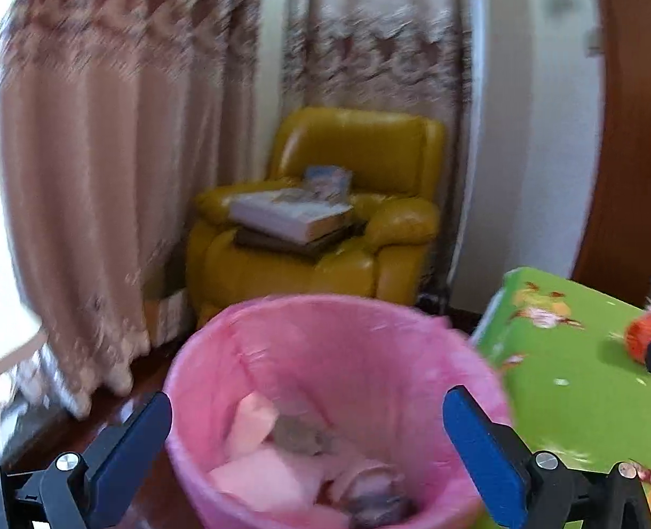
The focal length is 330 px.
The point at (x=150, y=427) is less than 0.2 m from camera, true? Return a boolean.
True
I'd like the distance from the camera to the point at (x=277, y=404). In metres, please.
0.330 m
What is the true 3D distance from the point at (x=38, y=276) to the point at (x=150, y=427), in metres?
0.867 m
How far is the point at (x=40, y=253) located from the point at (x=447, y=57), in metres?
1.910 m
